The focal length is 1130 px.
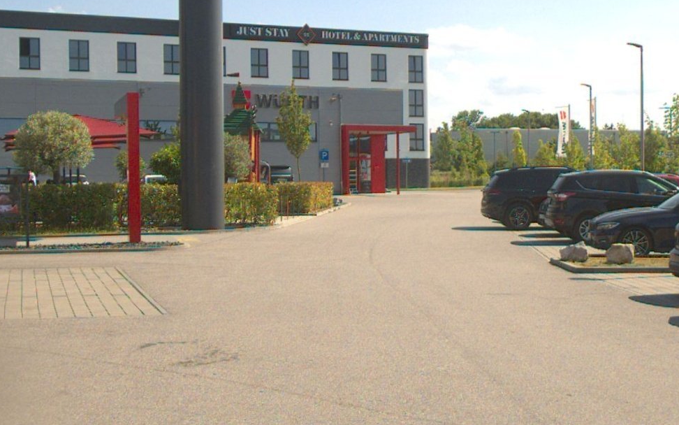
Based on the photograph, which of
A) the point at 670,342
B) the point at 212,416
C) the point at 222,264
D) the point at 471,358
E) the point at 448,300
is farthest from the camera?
the point at 222,264

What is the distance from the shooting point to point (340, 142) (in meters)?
74.1

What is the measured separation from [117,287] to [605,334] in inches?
311

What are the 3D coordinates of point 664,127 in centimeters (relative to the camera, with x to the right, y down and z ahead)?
(1654, -410, 5697)

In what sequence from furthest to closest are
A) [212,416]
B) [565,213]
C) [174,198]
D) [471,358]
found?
[174,198] > [565,213] > [471,358] > [212,416]

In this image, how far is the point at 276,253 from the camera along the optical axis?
2365cm

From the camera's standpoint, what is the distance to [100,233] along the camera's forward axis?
96.9 feet

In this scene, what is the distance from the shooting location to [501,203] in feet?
108

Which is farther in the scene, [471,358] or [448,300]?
[448,300]

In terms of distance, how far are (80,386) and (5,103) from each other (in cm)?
5936

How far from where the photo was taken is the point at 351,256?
22.8 meters

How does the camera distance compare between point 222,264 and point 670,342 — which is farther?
point 222,264

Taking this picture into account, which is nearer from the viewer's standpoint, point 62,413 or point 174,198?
point 62,413

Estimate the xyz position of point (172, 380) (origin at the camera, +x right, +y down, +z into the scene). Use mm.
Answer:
(-1323, 1276, 9054)

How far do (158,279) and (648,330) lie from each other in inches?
344

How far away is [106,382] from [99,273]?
10.7 meters

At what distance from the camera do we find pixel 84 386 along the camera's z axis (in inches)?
343

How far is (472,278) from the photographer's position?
18.1 meters

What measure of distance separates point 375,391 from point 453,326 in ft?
12.7

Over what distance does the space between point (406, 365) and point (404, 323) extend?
117 inches

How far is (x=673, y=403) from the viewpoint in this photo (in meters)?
8.01

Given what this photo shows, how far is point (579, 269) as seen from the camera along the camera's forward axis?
19.4 metres

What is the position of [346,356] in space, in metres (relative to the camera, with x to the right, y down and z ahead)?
(0.06, 1.23, 10.18)
